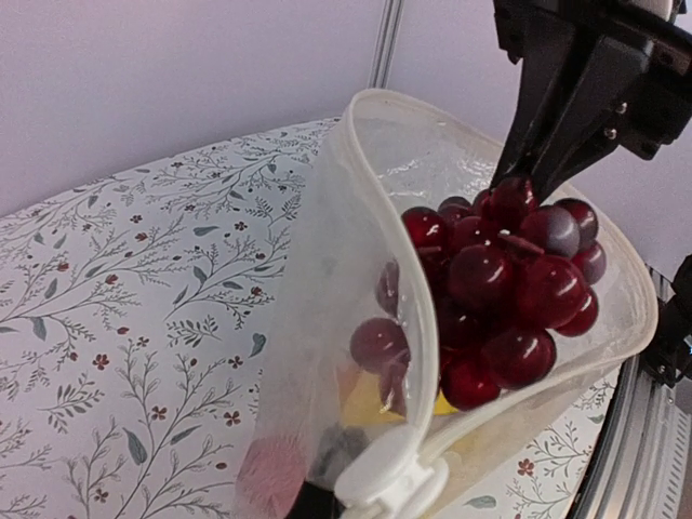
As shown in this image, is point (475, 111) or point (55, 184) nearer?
point (55, 184)

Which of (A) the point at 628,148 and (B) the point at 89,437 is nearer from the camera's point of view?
(A) the point at 628,148

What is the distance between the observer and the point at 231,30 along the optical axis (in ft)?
1.685

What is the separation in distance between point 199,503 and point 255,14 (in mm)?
666

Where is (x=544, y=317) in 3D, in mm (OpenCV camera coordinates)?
(54, 17, 87)

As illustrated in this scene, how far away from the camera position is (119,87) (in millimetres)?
436

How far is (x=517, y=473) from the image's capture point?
262 mm

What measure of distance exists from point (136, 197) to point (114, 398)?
11.97 inches

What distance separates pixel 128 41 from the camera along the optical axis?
1.326 feet

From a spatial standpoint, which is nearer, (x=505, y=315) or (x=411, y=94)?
(x=505, y=315)

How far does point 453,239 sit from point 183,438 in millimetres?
256

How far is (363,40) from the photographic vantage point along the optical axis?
73.5 centimetres

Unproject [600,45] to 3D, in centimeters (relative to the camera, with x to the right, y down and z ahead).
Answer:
(9.4, -7.6, 9.7)

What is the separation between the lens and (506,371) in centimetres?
9.0

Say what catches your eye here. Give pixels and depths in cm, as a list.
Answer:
- zipper [381, 476]: 6.3 cm

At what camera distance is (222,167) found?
21.51 inches

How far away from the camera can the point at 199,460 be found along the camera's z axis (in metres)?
0.238

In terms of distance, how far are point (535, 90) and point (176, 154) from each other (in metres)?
0.597
